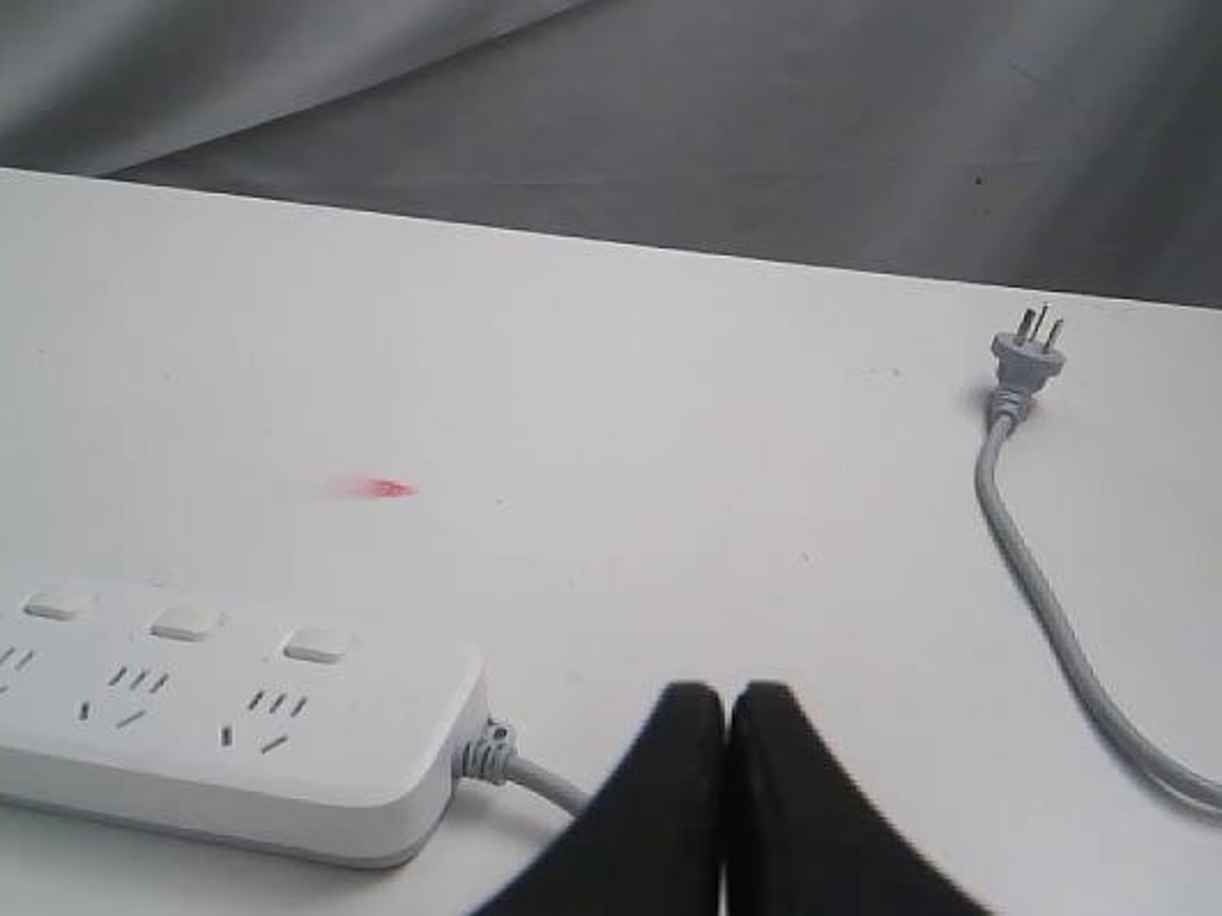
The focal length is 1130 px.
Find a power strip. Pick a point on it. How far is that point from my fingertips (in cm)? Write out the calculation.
Where the fingertips would meet: at (725, 823), depth ~ 12.0 cm
Power strip: at (199, 714), depth ~ 30.7 cm
Ahead = object depth - fingertip depth = 30.7 - 12.0 = 18.7 cm
Right of the fingertips ~ -13.9 cm
Down from the fingertips ~ 2.2 cm
Straight-line distance = sqrt(ahead**2 + right**2 + down**2) = sqrt(18.7**2 + (-13.9)**2 + 2.2**2) = 23.4 cm
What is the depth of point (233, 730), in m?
0.303
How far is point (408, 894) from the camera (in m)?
0.303
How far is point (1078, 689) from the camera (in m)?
0.383
